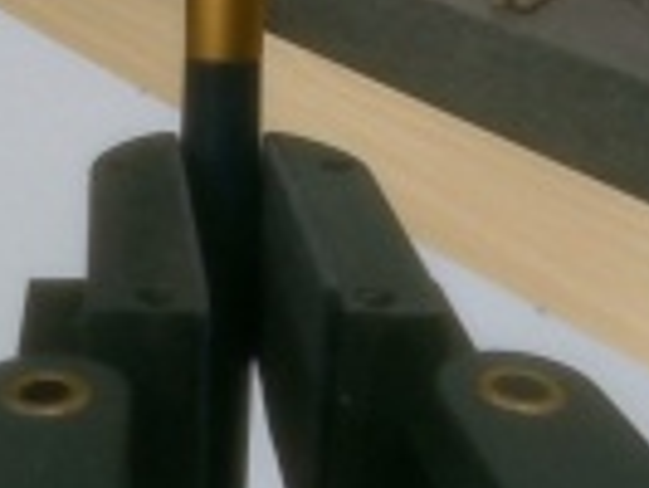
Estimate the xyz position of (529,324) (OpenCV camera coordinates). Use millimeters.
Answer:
(64, 26, 371)

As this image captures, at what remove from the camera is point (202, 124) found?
0.085 metres

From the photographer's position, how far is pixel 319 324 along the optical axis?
77 mm

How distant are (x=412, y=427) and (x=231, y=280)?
0.022 meters

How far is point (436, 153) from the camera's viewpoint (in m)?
0.471

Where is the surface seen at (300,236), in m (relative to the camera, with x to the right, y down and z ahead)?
(-0.002, -0.001, 0.082)

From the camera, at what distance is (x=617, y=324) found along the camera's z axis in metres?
0.395

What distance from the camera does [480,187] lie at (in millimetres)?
452

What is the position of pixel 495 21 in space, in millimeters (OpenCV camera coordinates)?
(270, -365, 1793)

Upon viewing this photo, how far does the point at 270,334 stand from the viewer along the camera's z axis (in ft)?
0.296

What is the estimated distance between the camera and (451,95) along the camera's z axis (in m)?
1.650

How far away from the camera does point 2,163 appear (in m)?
0.426

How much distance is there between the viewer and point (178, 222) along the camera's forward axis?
3.18 inches
